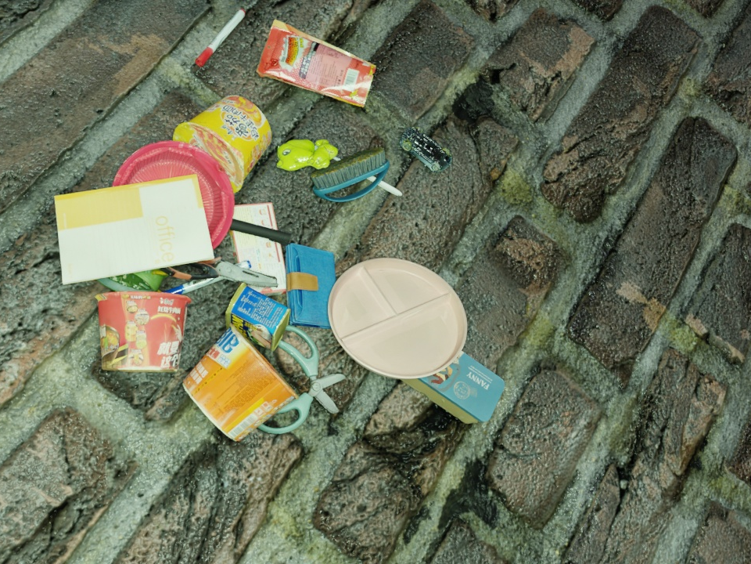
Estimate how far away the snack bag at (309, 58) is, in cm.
130.3
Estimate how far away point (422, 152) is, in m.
1.317
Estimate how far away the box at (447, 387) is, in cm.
119.7
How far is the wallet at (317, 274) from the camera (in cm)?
117.2
